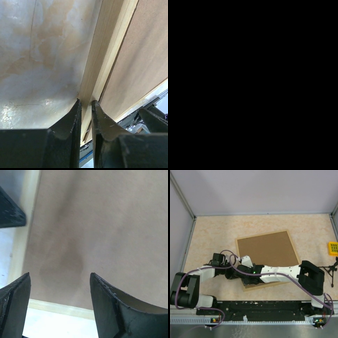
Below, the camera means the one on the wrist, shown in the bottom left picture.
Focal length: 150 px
the backing board at x=125, y=222 side-to-side offset from the jaws (cm; count left as positive): -7.4
the backing board at x=125, y=222 approach depth from the jaw tips (cm): 5.8
